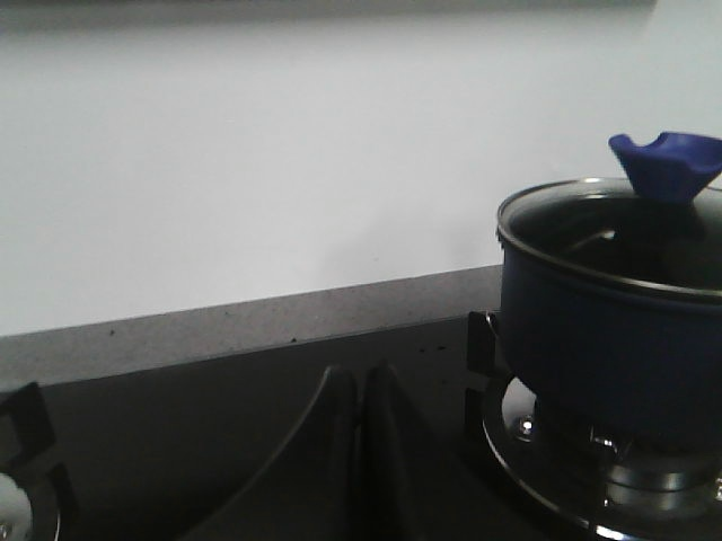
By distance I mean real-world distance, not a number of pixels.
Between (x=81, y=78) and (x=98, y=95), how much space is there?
1.6cm

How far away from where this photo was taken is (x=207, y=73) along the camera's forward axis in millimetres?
457

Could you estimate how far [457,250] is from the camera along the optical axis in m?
0.584

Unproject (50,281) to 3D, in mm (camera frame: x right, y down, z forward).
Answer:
(-271, 29, 489)

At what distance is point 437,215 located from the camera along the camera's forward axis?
0.562 metres

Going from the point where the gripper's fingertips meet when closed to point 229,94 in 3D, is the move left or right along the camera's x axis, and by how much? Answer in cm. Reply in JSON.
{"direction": "left", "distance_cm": 11.0}

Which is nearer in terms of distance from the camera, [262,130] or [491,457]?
[491,457]

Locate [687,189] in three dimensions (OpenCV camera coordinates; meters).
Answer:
(0.161, -0.029, 0.277)

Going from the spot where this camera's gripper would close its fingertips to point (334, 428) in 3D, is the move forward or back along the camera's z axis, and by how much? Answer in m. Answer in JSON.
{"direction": "back", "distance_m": 0.030}

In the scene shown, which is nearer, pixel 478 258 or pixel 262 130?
pixel 262 130

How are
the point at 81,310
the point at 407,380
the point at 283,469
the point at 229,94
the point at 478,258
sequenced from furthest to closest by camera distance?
the point at 478,258, the point at 81,310, the point at 229,94, the point at 407,380, the point at 283,469

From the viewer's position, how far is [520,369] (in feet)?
1.033

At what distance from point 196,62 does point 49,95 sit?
0.114 m

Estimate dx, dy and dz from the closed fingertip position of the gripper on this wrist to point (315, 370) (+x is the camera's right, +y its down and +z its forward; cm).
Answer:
(-3.6, 6.3, 32.0)

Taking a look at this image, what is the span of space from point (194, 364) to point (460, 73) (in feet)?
1.130

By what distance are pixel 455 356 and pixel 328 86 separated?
25.4 cm

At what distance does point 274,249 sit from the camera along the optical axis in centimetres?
53.2

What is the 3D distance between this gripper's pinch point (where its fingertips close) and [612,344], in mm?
179

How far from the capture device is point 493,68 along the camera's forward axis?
517mm

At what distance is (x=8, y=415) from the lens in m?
0.328

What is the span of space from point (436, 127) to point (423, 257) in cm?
13.4

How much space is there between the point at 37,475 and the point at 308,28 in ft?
1.226

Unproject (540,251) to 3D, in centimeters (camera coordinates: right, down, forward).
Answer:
(8.8, 0.2, 27.4)

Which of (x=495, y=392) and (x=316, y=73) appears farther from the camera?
(x=316, y=73)

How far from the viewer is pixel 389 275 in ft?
1.887

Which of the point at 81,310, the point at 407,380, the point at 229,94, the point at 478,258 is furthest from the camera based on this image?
the point at 478,258

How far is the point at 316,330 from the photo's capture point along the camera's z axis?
49.1cm
